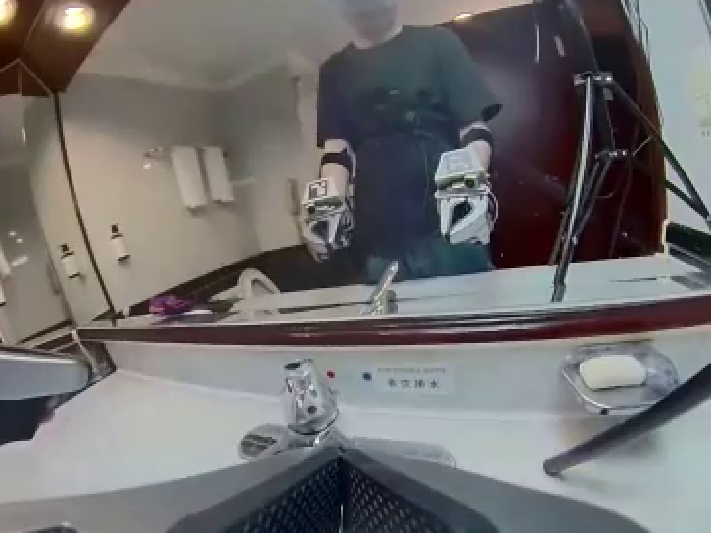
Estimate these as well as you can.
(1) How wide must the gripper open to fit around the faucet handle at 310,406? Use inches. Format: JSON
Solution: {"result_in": 1.9}
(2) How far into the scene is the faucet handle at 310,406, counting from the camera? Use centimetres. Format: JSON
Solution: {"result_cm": 26.7}
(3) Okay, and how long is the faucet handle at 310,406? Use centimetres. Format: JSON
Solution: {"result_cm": 7.2}
